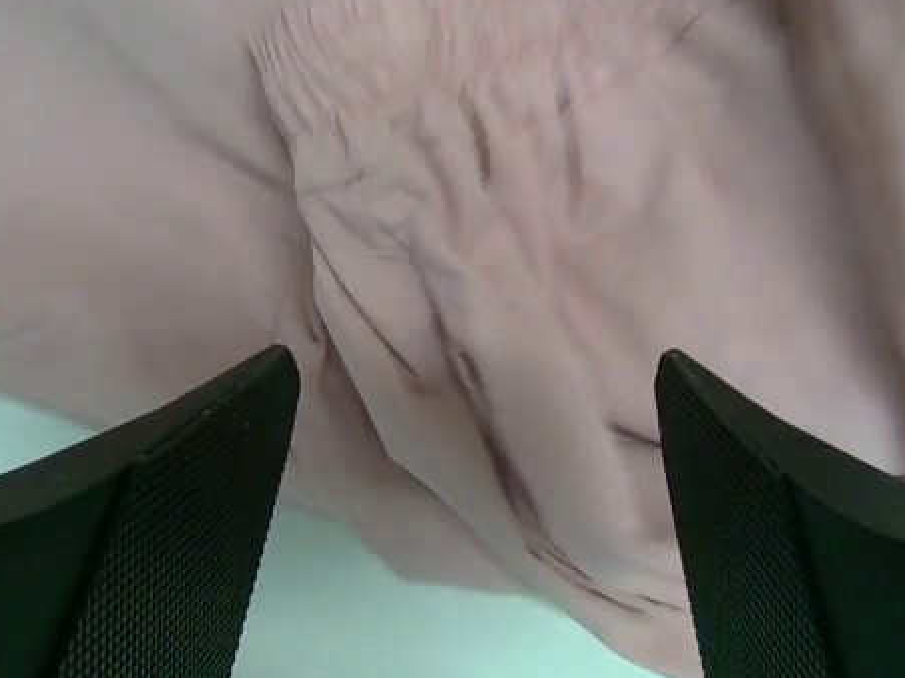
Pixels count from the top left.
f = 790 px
The separation between the fingertips and the gathered waistband at column 448, row 25 measures 5.5 inches.
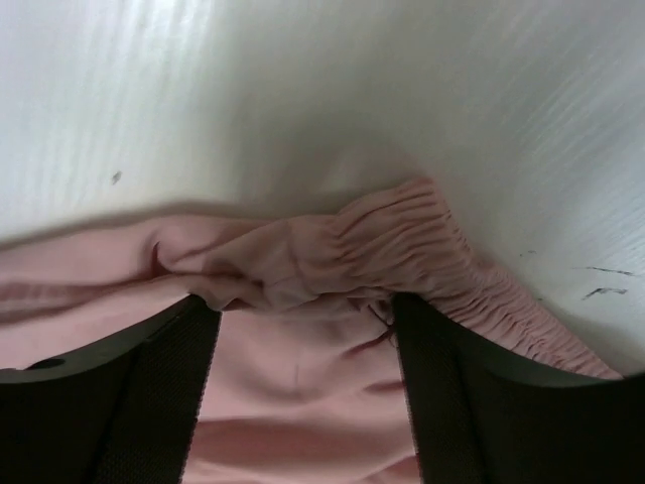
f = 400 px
The separation between the fingertips and the gathered waistband at column 433, row 242 measures 2.1 inches.
